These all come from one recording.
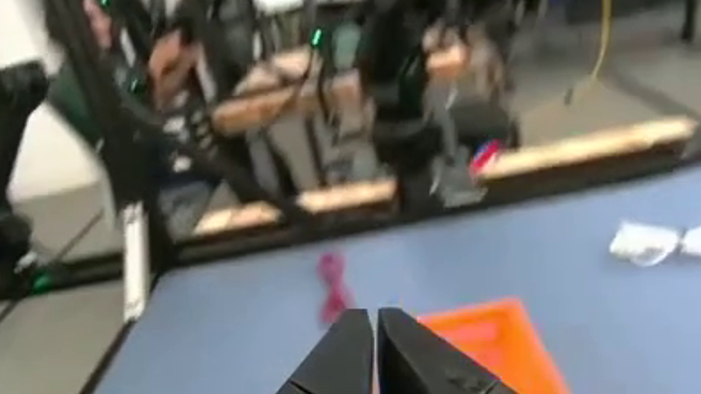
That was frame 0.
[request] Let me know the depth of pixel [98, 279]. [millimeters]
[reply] Approximately 615mm.
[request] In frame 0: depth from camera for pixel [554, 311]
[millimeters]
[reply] Approximately 416mm.
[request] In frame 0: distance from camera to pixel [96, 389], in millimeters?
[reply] It's about 461mm away.
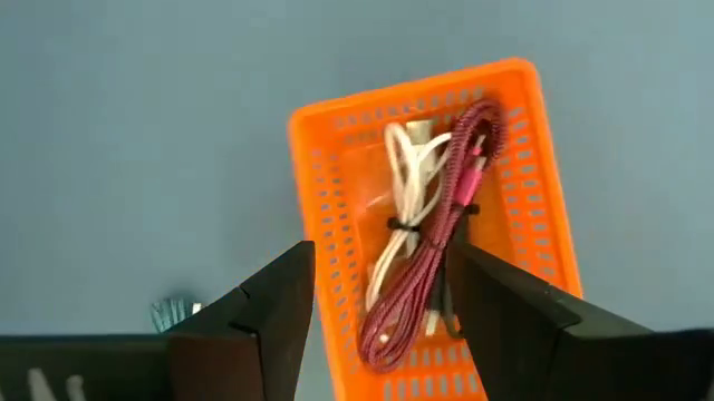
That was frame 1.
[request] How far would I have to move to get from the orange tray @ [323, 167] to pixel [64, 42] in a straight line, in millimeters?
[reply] Estimated: 225mm.
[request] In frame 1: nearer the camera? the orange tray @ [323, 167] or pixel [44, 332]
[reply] The orange tray @ [323, 167] is the nearer one.
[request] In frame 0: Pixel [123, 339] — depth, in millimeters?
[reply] Pixel [123, 339] sits about 509mm away.
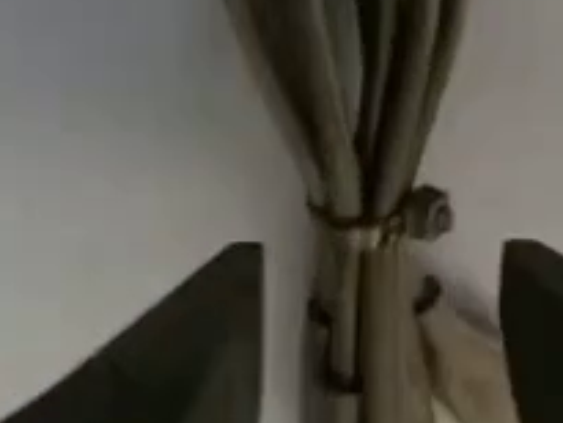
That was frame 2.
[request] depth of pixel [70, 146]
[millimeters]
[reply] It's roughly 136mm from the lens.
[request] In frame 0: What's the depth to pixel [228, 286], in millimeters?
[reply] It's 539mm away.
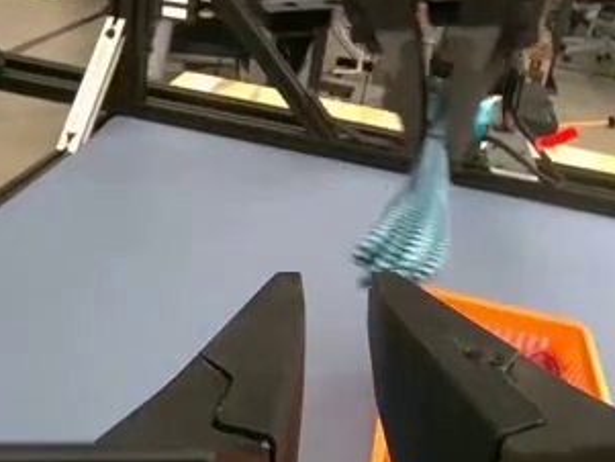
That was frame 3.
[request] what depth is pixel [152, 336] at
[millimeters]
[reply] About 413mm.
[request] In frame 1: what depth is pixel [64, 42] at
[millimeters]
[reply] I'd estimate 260mm.
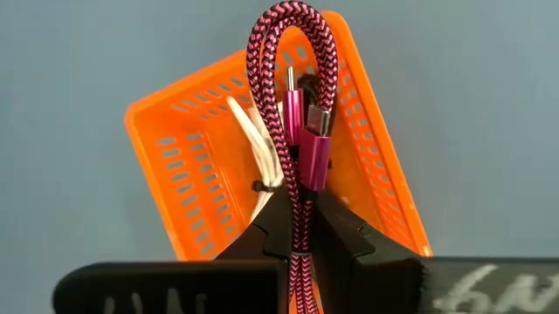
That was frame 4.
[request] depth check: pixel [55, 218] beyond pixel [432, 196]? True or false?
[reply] True.
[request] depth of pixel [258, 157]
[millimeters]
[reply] Maybe 171mm.
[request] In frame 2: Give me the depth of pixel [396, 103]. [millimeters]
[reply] Pixel [396, 103] sits about 120mm away.
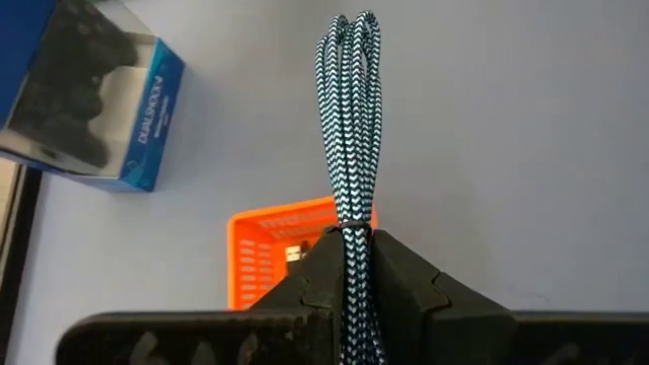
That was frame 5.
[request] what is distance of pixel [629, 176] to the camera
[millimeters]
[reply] The depth is 260mm.
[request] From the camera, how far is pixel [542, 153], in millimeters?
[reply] It's about 282mm away.
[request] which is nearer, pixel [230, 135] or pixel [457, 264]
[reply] Pixel [457, 264], by the look of it.
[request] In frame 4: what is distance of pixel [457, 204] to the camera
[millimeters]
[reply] Approximately 166mm.
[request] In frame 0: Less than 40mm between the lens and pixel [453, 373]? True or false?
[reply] False.
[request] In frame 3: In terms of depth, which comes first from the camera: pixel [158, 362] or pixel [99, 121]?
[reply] It's pixel [158, 362].
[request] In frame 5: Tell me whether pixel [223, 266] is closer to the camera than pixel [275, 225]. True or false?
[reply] False.
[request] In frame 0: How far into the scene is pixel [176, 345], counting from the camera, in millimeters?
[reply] Depth: 484mm.
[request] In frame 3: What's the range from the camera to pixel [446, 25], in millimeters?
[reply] I'd say 261mm.
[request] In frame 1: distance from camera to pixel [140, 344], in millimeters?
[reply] Pixel [140, 344] sits about 35mm away.
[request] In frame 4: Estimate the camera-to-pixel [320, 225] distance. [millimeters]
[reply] Pixel [320, 225] sits about 79mm away.
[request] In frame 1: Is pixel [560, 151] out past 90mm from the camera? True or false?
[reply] True.
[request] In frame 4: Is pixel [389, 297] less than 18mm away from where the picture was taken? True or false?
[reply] False.
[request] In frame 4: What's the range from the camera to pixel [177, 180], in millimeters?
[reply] Its depth is about 156mm.
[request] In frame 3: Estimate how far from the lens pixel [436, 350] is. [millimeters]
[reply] Maybe 78mm.
